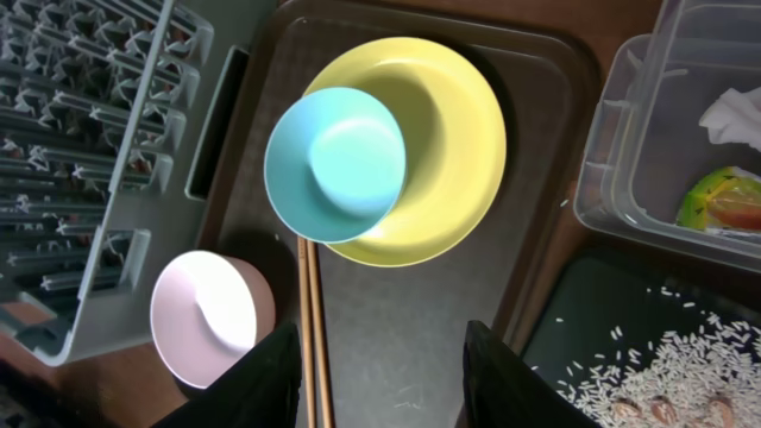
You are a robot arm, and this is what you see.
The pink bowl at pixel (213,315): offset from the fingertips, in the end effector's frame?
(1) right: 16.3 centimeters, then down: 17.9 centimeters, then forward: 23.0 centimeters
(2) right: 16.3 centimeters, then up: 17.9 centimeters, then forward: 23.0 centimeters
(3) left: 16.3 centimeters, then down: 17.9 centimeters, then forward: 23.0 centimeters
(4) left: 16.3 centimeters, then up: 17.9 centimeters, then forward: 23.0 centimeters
(3) left: 16.3 centimeters, then down: 17.9 centimeters, then forward: 23.0 centimeters
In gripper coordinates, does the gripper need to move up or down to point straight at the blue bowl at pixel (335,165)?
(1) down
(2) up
(1) down
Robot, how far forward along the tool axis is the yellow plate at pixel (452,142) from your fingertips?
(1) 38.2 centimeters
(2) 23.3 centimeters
(2) 23.3 centimeters
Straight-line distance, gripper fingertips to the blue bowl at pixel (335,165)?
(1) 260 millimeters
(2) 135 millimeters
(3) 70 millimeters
(1) 260 millimeters
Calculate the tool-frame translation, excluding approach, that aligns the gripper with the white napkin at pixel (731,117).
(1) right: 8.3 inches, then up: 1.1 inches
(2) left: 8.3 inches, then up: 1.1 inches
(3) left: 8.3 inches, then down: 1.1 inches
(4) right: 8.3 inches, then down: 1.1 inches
(1) right: 8.3 inches, then up: 1.1 inches
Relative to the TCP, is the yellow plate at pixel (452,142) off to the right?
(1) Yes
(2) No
(1) Yes
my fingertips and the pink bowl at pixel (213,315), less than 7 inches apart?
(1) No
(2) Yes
(1) No
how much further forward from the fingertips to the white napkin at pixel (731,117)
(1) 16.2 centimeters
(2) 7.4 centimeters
(1) 16.2 centimeters
